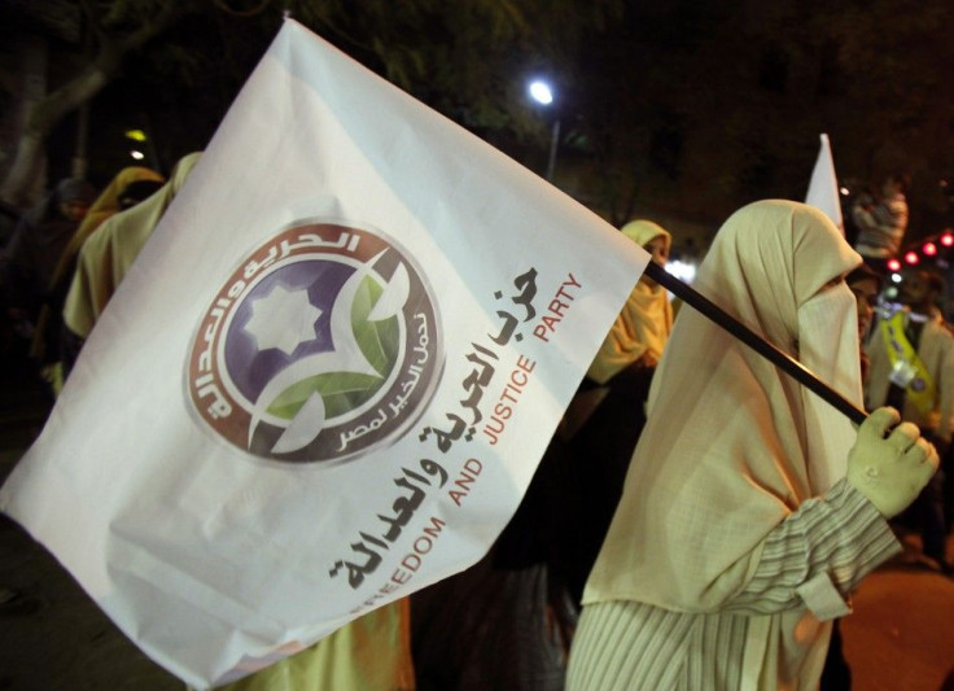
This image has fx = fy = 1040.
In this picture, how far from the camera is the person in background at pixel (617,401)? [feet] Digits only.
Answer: 8.0
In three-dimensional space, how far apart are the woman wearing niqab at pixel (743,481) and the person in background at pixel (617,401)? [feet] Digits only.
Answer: 3.8
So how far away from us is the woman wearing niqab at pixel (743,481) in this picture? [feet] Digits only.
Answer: 4.2
